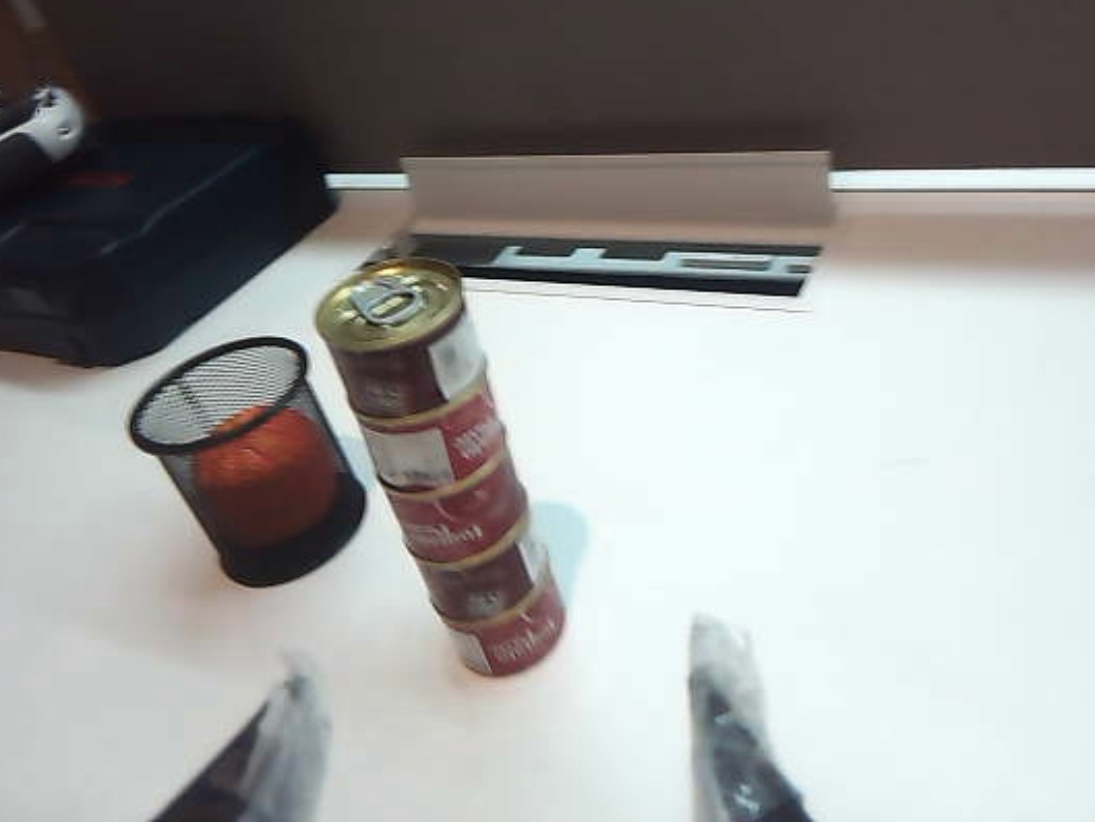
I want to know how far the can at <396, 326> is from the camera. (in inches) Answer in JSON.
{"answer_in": 12.9}
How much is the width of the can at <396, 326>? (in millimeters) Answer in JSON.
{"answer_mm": 48}
